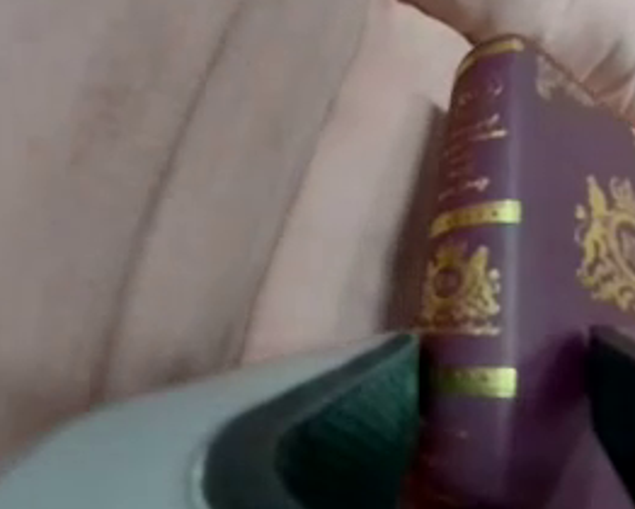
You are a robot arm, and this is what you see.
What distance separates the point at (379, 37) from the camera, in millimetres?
Around 183 millimetres

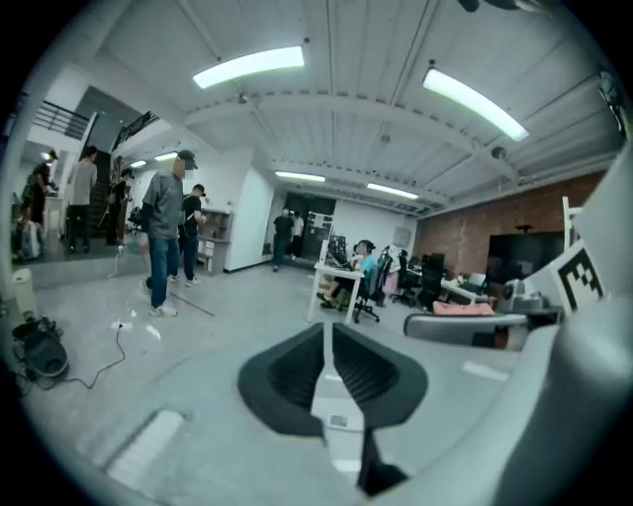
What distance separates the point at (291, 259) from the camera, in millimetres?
Around 5268 millimetres

